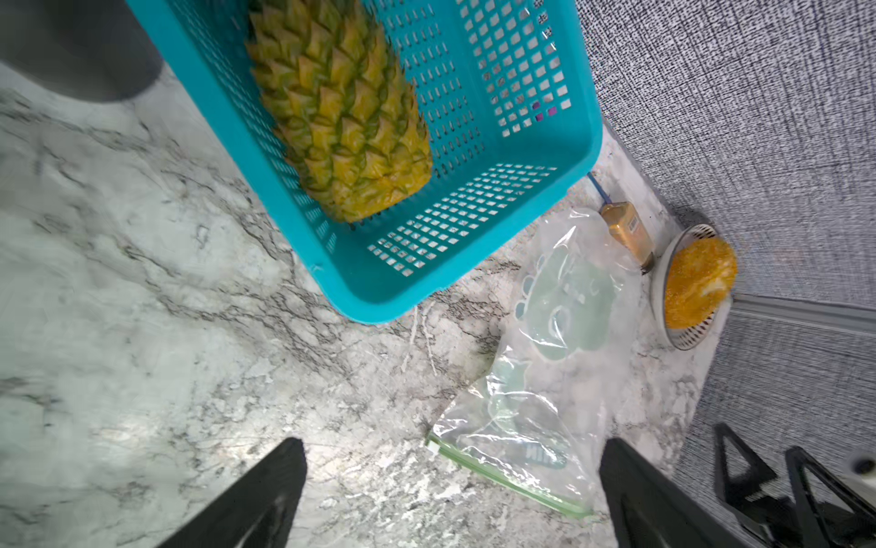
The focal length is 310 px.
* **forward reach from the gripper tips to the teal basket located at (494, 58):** 284 mm
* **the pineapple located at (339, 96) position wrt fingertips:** left by 61 mm, up by 96 mm and forward by 138 mm
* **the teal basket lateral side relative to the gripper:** right
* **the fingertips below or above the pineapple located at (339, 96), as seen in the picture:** below
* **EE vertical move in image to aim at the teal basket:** up
